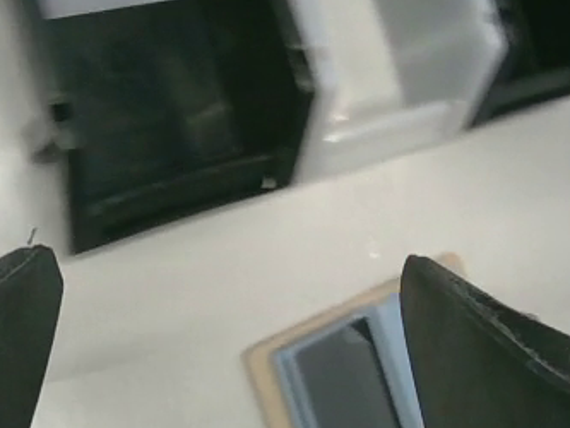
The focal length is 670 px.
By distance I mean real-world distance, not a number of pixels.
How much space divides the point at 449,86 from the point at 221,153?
136 millimetres

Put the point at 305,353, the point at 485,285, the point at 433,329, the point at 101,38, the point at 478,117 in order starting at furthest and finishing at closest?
the point at 485,285, the point at 478,117, the point at 305,353, the point at 101,38, the point at 433,329

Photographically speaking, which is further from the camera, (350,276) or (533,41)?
(533,41)

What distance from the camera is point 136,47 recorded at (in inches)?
13.45

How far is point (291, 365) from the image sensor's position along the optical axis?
0.37m

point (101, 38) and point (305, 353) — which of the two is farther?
point (305, 353)

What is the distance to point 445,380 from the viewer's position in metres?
0.12

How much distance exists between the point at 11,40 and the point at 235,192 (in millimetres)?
132

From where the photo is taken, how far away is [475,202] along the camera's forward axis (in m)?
0.45

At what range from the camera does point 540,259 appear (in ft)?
1.54

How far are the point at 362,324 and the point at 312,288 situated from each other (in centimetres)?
3.6

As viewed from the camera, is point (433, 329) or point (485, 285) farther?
point (485, 285)

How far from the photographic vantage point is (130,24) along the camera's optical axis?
0.34 meters

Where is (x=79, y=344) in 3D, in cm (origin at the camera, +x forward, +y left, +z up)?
(32.2, 10.0, -6.3)

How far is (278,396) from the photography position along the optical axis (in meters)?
0.37

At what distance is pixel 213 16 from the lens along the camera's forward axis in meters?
0.36

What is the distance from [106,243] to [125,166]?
0.166ft

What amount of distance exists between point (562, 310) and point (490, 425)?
1.363ft

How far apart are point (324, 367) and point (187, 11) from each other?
209mm

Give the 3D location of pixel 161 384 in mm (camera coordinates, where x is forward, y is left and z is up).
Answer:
(340, 63, -86)

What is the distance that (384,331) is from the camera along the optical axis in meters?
0.40

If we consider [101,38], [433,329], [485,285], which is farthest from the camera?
[485,285]

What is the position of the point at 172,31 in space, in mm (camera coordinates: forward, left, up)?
(352, 60, 97)
